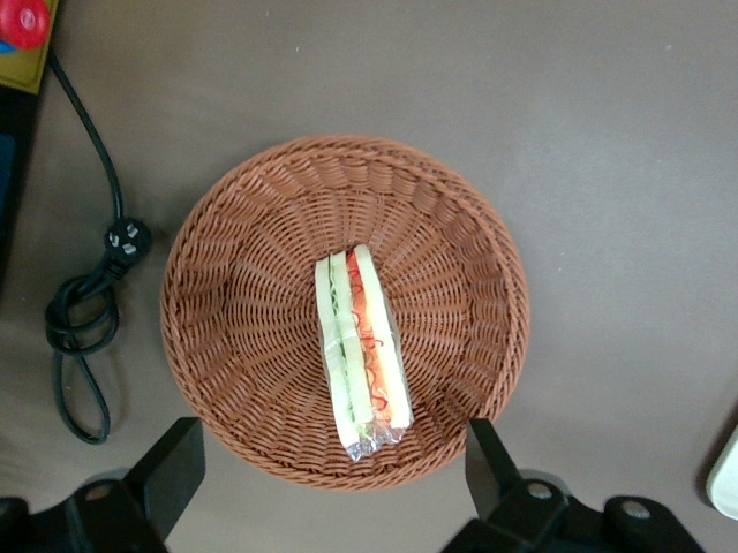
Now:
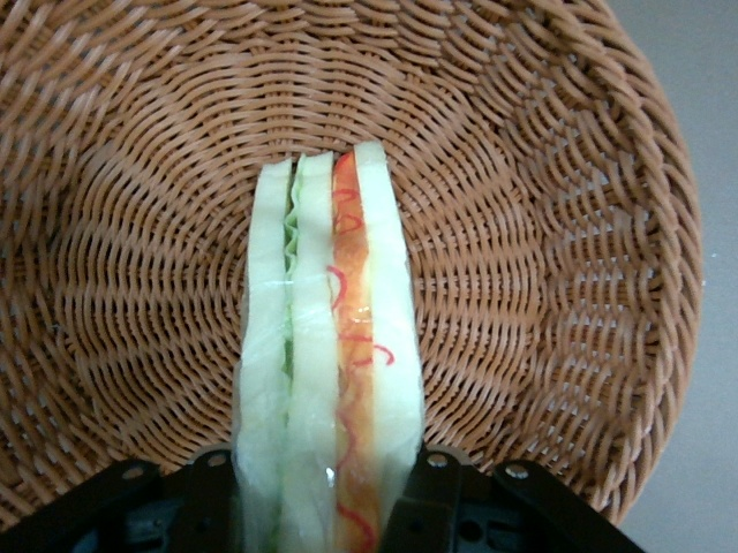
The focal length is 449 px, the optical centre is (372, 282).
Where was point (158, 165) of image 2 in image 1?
[267, 265]
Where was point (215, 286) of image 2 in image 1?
[304, 317]
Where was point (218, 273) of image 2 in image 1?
[305, 311]
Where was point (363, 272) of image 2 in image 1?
[366, 311]
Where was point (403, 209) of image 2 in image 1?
[386, 267]
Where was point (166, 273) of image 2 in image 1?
[280, 315]
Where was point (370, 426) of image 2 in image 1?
[380, 369]
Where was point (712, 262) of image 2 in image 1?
[563, 257]
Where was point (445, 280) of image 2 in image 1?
[415, 296]
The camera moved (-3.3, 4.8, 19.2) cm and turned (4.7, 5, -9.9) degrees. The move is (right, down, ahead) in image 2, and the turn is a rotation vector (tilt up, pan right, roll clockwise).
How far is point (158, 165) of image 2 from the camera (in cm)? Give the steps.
In image 1: (267, 265)
Lens distortion: small
Without the rotation = (267, 265) rotated by (-4.7, -5, 9.9) degrees = (226, 280)
Parallax in y = 280 - 165 = 115 px
Pixels from centre = 280 - 282 = -2 px
Depth = (focal length · move down - pixels from centre · move ahead) / parallax = (449 · 4.8 - (-2) · 19.2) / 115 = (2155.2 - (-38.4)) / 115 = 2193.6 / 115 = 19.1 cm
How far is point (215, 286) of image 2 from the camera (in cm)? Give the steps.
In image 1: (304, 317)
Lens distortion: small
Without the rotation = (304, 317) rotated by (-4.7, -5, 9.9) degrees = (254, 339)
Parallax in y = 339 - 286 = 53 px
Pixels from centre = 339 - 282 = 57 px
Depth = (focal length · move down - pixels from centre · move ahead) / parallax = (449 · 4.8 - 57 · 19.2) / 53 = (2155.2 - 1094.4) / 53 = 1060.8 / 53 = 20.0 cm
